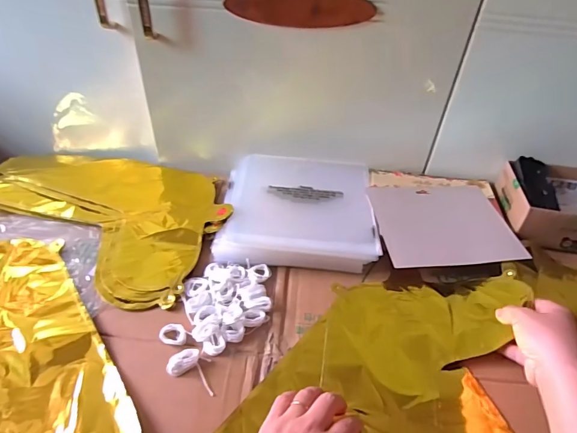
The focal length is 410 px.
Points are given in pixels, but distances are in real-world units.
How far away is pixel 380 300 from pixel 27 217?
21.15 inches

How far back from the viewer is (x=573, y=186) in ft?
2.24

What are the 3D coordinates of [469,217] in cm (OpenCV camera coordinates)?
(27.8, 0.1, 63.6)

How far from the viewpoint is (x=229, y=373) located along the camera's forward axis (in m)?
0.46

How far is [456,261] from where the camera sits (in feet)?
1.84

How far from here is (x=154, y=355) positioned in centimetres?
46.6

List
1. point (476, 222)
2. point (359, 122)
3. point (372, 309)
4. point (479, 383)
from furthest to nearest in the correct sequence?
1. point (359, 122)
2. point (476, 222)
3. point (372, 309)
4. point (479, 383)

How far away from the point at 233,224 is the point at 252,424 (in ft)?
0.87

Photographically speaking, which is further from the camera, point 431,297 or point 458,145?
point 458,145

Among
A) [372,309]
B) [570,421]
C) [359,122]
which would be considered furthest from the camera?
[359,122]

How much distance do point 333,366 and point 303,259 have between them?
0.506 feet

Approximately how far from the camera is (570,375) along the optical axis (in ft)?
1.17

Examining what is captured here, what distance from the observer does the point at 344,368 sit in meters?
0.46

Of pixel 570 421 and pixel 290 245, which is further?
pixel 290 245

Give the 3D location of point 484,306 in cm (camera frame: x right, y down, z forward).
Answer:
(24.9, 11.4, 52.6)

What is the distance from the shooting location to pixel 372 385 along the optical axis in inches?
17.70

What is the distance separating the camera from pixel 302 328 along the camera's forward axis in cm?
50.4

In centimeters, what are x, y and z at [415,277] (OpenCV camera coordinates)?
(17.4, 8.4, 56.8)

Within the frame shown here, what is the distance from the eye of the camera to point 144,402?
42.4 cm

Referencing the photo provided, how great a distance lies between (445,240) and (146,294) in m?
0.41

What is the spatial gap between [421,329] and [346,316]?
9.2 cm

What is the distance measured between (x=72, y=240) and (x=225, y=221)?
220mm
